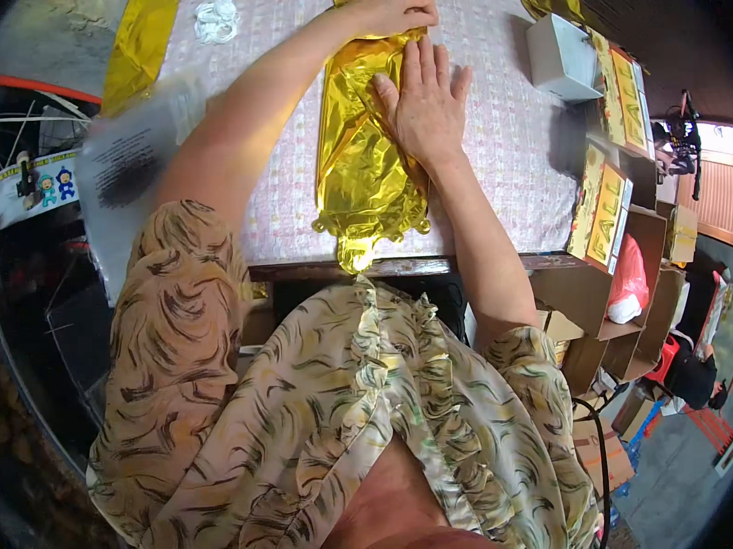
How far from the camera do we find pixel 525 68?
0.291 m

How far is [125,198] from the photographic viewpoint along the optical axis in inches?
10.30

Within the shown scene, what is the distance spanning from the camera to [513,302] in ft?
0.931

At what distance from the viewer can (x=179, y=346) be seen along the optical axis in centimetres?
13.1

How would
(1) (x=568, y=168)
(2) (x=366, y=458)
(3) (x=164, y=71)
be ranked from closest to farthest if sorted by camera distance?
(2) (x=366, y=458)
(3) (x=164, y=71)
(1) (x=568, y=168)

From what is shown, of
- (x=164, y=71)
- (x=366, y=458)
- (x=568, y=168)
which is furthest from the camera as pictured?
(x=568, y=168)

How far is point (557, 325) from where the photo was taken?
3.049ft

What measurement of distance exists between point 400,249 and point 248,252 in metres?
0.188

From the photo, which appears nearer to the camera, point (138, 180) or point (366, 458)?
point (366, 458)

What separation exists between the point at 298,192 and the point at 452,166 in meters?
0.178

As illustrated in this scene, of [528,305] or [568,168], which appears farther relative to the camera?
[568,168]

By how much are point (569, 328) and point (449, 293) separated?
0.867 metres

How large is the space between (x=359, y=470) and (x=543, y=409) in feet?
0.603

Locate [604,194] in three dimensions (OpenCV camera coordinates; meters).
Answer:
(0.415, -0.136, 0.345)

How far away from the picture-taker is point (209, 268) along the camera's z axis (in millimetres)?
159

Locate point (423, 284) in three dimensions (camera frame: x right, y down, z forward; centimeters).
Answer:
(9.5, 1.6, 46.2)

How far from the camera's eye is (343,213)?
0.326 meters

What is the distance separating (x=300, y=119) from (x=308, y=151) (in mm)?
42

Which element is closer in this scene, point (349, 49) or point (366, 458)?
point (366, 458)

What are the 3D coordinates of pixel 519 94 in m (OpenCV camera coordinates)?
(0.228, -0.260, 0.305)

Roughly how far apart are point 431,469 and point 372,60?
16.73 inches

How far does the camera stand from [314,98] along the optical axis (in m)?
0.291

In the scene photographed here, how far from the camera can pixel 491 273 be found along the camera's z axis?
11.43 inches
